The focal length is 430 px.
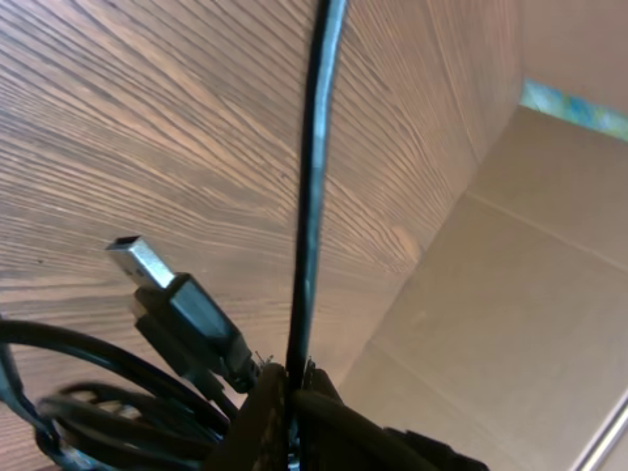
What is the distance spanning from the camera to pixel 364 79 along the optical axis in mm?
438

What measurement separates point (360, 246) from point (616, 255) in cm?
49.0

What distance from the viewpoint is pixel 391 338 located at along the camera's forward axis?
3.022 feet

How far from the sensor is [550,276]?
813mm

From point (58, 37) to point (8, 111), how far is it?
47 millimetres

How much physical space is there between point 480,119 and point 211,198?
0.589m

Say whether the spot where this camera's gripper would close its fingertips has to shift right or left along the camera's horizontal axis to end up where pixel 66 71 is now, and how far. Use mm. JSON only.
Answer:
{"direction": "left", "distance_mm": 131}

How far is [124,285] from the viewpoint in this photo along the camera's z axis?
13.11 inches

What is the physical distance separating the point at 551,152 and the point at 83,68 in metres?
0.869

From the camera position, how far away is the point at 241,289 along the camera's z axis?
462 mm

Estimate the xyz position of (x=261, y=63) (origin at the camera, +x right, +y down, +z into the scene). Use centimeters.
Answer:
(-4.1, -13.2, 32.6)

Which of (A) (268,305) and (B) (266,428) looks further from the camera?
(A) (268,305)

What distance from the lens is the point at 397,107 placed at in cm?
52.0

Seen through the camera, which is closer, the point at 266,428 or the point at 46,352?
the point at 266,428

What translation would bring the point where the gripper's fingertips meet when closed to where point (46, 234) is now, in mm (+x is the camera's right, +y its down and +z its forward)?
(-166, -34, 168)

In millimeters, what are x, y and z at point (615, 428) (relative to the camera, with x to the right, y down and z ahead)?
(511, 328, 731)

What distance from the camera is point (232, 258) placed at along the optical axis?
1.381ft

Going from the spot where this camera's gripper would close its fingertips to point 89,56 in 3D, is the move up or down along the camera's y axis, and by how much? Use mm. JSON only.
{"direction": "up", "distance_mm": 133}

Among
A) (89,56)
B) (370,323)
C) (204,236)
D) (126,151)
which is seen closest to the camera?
(89,56)

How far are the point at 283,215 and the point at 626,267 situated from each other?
2.194 feet

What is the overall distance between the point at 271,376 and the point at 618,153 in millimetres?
939

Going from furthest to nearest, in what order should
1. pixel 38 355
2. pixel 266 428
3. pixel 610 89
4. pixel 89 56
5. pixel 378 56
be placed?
pixel 610 89, pixel 378 56, pixel 38 355, pixel 89 56, pixel 266 428

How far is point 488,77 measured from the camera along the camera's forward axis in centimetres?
69.7

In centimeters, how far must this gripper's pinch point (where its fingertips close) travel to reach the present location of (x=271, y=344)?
50.8

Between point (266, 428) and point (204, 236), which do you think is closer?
point (266, 428)

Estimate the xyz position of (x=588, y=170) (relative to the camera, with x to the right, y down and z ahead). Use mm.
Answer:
(521, -123, 821)

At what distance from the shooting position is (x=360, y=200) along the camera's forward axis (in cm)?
57.1
